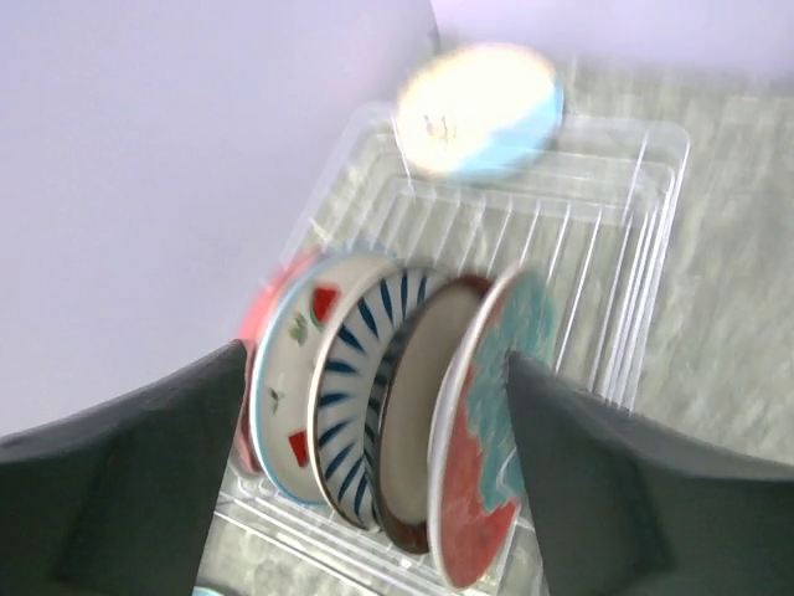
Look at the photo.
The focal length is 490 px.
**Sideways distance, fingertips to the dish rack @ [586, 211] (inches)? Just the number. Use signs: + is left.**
-8.0

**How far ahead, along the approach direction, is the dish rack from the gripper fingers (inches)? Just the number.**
12.7

